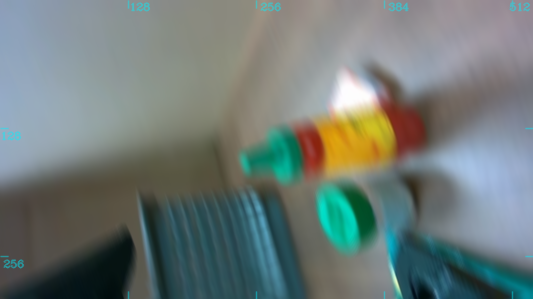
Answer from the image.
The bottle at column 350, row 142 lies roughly 155 mm from the fingertips.
